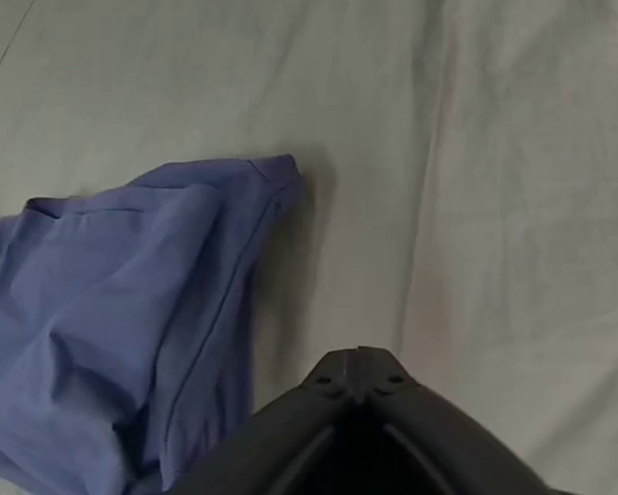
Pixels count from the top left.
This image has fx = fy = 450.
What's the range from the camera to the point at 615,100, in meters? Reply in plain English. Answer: Measured from the camera, the point at 615,100 is 0.148 m away.
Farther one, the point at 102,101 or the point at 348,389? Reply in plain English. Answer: Of the point at 102,101 and the point at 348,389, the one farther from the camera is the point at 102,101.
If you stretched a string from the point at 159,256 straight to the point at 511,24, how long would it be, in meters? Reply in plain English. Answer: The actual distance between the point at 159,256 and the point at 511,24 is close to 0.192 m.
